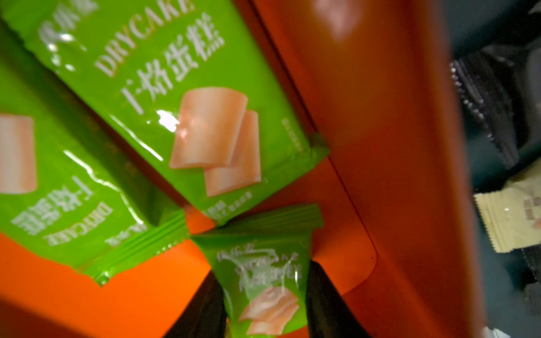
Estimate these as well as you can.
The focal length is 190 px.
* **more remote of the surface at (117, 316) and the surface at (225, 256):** the surface at (117, 316)
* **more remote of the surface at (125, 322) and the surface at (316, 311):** the surface at (125, 322)
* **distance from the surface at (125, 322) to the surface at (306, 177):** 12.3 cm
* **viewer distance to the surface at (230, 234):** 6.9 cm
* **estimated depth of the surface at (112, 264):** 6.6 cm
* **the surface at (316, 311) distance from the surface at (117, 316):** 10.6 cm
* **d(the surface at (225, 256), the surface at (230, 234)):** 0.7 cm
